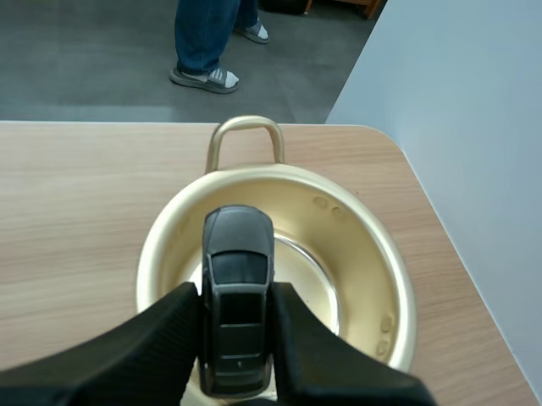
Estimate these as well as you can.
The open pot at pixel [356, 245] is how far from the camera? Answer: The distance from the camera to the open pot at pixel [356, 245] is 22 cm.
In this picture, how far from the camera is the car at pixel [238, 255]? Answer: The distance between the lens and the car at pixel [238, 255] is 11 cm.
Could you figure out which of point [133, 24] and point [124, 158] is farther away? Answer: Looking at point [133, 24] and point [124, 158], the one further back is point [133, 24].
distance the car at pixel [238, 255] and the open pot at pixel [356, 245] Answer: A string stretched from the car at pixel [238, 255] to the open pot at pixel [356, 245] would measure 13 cm.
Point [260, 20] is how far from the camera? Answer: Relative to the camera, point [260, 20] sits at a depth of 183 cm.
